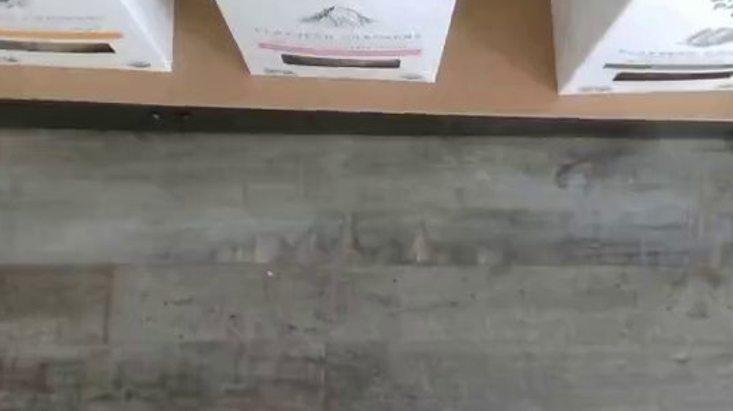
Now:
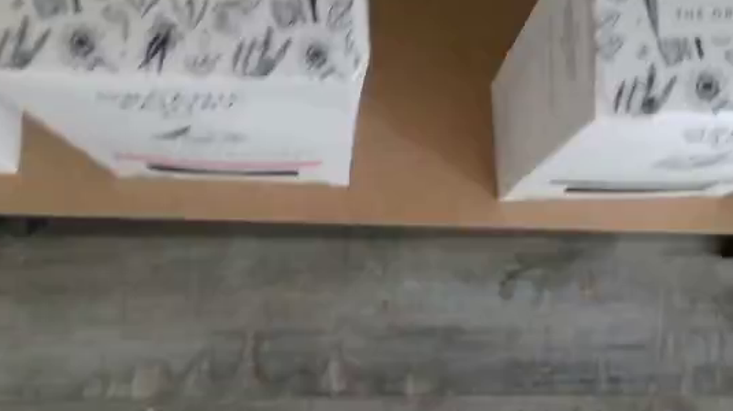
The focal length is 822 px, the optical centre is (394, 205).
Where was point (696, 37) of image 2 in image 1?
out of view
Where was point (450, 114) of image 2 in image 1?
[518, 24]
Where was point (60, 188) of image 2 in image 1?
[206, 83]
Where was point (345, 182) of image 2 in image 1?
[432, 80]
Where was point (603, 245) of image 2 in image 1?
[644, 142]
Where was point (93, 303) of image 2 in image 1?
[222, 187]
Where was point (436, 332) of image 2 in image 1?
[503, 214]
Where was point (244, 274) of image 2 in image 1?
[343, 166]
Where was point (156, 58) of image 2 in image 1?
out of view
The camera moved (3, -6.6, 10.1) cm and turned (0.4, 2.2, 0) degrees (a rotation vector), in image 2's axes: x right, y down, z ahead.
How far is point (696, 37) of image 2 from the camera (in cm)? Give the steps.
Match in image 1: out of view, so can't triangulate
Estimated depth ≈ 26.4 cm
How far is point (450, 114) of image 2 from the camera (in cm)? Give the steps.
Match in image 1: (518, 24)
Lens distortion: small
With the camera's turn undone = (518, 24) rotated by (-0.4, -2.2, 0) degrees = (486, 31)
Disparity in y = 31 - 114 = -83 px
Pixels from centre = 31 - 205 = -174 px
Depth = (focal length · move down - pixels from centre · move ahead) / disparity = (822 · (-6.6) - (-174) · 10.1) / (-83) = (-5425.2 - (-1757.4)) / (-83) = -3667.8 / (-83) = 44.2 cm
